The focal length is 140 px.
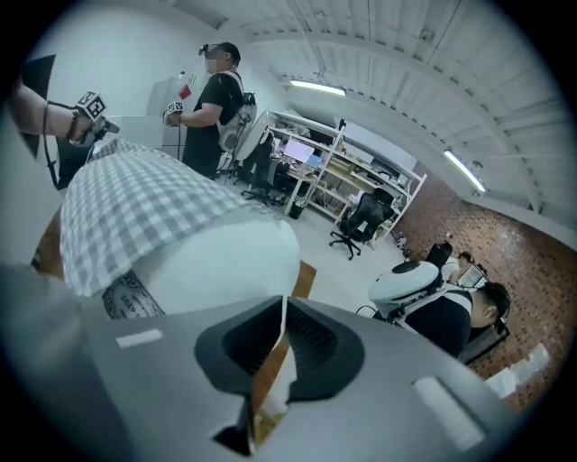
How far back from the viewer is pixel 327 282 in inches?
54.89

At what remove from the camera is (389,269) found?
7.246 feet

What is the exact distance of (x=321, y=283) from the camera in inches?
53.01

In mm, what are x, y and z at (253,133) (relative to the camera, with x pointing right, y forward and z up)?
(-240, 816, 668)

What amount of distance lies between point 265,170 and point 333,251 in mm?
1557

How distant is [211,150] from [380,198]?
1915mm

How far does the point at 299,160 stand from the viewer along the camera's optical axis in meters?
2.486

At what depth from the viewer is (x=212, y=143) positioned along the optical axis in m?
0.775

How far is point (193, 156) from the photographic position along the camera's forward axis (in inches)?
30.85

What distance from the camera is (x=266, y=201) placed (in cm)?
237.8

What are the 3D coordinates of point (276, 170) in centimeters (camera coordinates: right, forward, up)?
(-17.9, 194.5, 88.8)

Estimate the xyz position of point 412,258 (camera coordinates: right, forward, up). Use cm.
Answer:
(354.1, 302.2, -82.0)

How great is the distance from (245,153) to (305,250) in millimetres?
1274

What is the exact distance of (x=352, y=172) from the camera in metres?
2.488

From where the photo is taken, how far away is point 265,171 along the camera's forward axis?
1870 mm

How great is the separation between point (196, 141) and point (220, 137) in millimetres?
175
